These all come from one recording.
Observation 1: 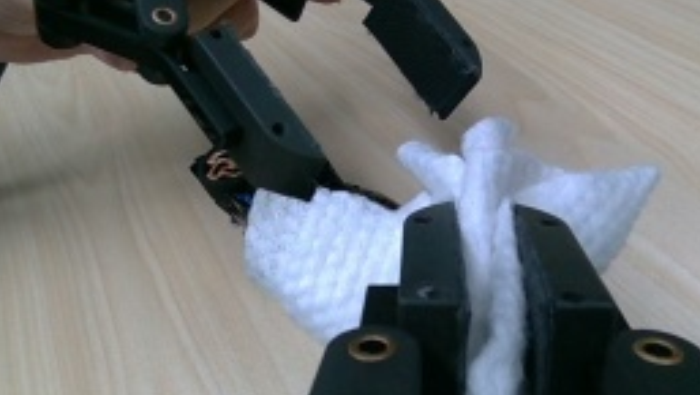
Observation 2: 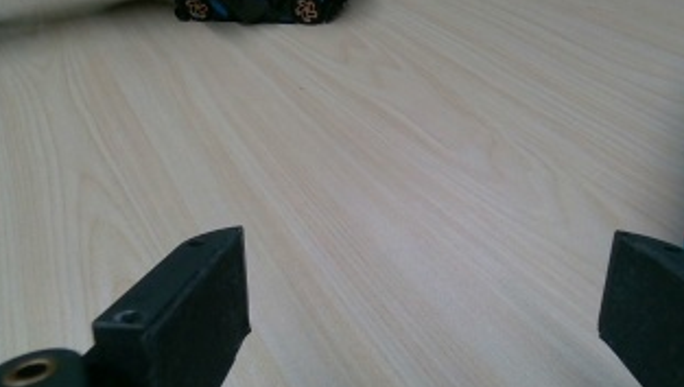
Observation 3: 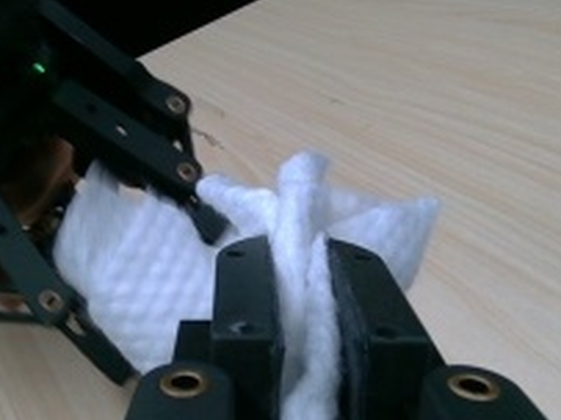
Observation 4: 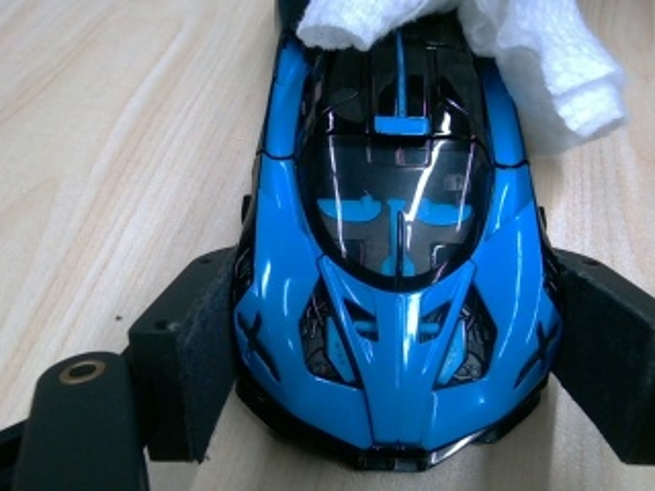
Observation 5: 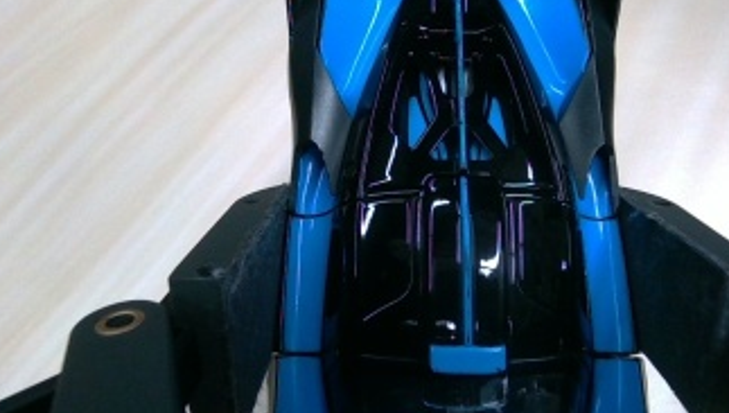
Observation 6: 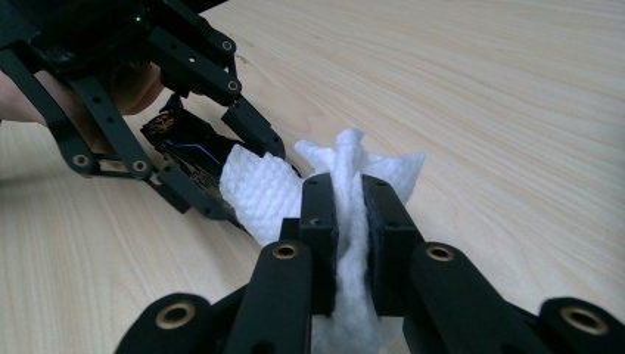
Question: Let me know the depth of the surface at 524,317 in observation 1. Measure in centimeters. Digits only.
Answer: 8.3

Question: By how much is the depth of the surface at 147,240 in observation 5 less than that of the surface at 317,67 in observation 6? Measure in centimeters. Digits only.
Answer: 12.0

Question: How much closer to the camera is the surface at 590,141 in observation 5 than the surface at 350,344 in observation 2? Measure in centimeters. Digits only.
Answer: 8.5

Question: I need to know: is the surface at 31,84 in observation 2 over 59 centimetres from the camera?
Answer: No

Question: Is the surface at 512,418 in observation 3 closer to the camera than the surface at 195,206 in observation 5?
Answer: Yes

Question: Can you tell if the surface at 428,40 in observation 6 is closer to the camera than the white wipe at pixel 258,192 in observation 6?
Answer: No

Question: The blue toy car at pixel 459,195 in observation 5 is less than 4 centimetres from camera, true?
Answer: No

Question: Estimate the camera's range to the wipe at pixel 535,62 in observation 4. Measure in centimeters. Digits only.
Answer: 10.1

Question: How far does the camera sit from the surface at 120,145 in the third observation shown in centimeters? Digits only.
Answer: 17.4

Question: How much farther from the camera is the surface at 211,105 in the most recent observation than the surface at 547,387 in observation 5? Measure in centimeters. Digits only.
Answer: 23.1

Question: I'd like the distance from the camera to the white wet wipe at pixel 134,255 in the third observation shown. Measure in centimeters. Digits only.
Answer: 15.5

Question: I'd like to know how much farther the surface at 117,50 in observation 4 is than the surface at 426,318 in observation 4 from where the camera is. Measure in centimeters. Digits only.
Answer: 8.1

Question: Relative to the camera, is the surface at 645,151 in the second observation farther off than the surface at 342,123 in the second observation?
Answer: No

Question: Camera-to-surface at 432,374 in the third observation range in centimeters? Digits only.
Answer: 6.9

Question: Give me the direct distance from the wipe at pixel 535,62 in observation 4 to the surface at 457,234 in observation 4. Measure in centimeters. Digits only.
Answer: 5.2

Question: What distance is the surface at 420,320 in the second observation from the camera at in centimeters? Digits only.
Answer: 16.8

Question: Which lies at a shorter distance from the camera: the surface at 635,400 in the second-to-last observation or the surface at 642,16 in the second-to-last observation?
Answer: surface at 635,400 in the second-to-last observation

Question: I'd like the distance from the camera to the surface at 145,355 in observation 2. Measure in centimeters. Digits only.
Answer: 6.5

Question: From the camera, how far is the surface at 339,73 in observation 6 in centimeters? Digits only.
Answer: 30.7

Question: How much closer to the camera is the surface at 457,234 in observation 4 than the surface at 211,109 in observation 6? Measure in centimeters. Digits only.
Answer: 22.3

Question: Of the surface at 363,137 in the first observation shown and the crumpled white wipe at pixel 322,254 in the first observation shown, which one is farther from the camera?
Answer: surface at 363,137 in the first observation shown

